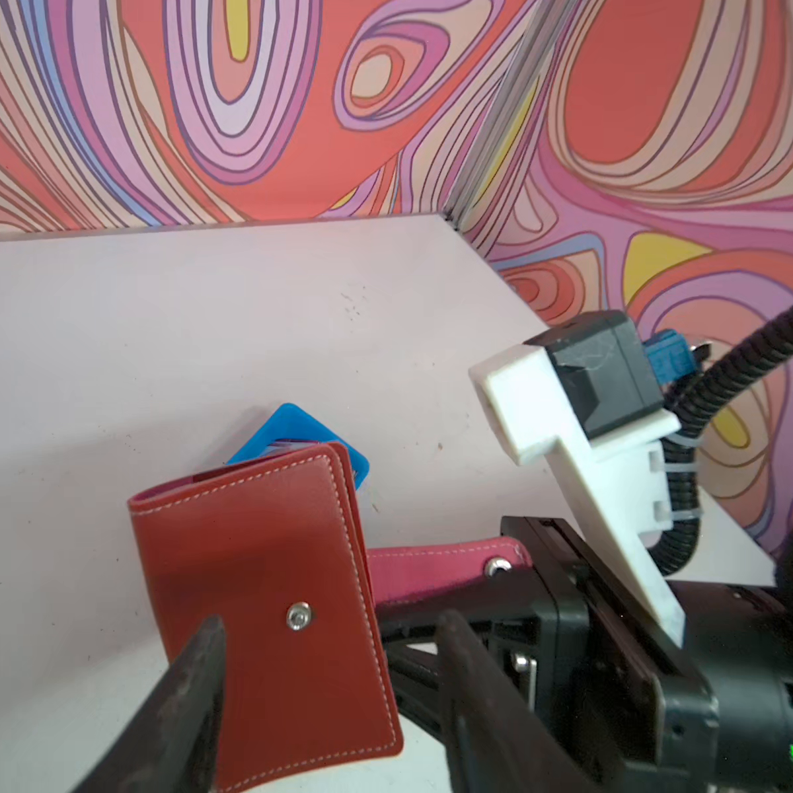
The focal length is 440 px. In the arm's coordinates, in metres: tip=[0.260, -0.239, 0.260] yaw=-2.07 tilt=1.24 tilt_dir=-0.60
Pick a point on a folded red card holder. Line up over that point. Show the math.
Folded red card holder: at (264, 583)
Going straight down, the gripper lands at: (271, 707)
Error right in the picture ≈ -0.009 m
Error up in the picture ≈ 0.027 m
Picture right, in the arm's axes = (cos(yaw), sin(yaw)) = (cos(-2.07), sin(-2.07)) = (-0.479, -0.878)
Picture up, in the arm's axes = (-sin(yaw), cos(yaw)) = (0.878, -0.479)
Move = error right · picture right + error up · picture up = -0.009 · (-0.479, -0.878) + 0.027 · (0.878, -0.479) = (0.028, -0.005) m
Goal = tip + move = (0.260, -0.239) + (0.028, -0.005) = (0.288, -0.244) m
Distance to move = √(0.028² + (-0.005)²) = 0.028 m
Lined up before the move (within 0.02 m)? 0.028 ≥ 0.02, so no
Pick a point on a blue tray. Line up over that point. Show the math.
Blue tray: at (299, 428)
Going straight down, the gripper lands at: (271, 707)
Error right in the picture ≈ 0.035 m
Error up in the picture ≈ 0.223 m
Picture right, in the arm's axes = (cos(yaw), sin(yaw)) = (cos(-2.07), sin(-2.07)) = (-0.479, -0.878)
Picture up, in the arm's axes = (-sin(yaw), cos(yaw)) = (0.878, -0.479)
Move = error right · picture right + error up · picture up = 0.035 · (-0.479, -0.878) + 0.223 · (0.878, -0.479) = (0.179, -0.138) m
Goal = tip + move = (0.260, -0.239) + (0.179, -0.138) = (0.439, -0.377) m
Distance to move = √(0.179² + (-0.138)²) = 0.226 m
Lined up before the move (within 0.02 m)? 0.226 ≥ 0.02, so no
